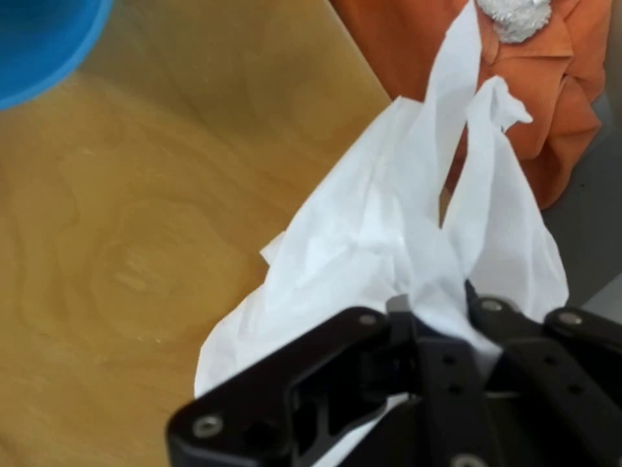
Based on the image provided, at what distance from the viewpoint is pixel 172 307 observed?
235 millimetres

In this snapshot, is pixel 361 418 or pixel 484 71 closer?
pixel 361 418

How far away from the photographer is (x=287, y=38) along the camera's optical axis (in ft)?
0.65

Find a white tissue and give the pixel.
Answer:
[349, 259]

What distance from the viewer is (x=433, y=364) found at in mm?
94

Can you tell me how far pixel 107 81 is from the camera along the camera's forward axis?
0.19 metres

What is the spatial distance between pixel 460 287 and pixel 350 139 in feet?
0.36

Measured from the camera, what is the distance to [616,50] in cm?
47.9

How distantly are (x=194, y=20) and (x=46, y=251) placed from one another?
112mm

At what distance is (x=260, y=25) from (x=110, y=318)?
5.79 inches

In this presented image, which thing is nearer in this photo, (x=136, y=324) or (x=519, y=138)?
(x=136, y=324)

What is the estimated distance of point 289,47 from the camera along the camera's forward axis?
199 mm

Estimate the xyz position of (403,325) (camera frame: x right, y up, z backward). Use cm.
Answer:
(2.4, -2.4, -12.3)

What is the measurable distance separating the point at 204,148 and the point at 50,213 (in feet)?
0.22

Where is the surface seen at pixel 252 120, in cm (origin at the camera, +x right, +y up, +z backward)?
(-2.5, 4.9, -20.7)

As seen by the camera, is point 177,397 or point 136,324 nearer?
point 136,324

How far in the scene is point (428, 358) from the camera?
0.10 m

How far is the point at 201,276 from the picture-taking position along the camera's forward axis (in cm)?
23.3
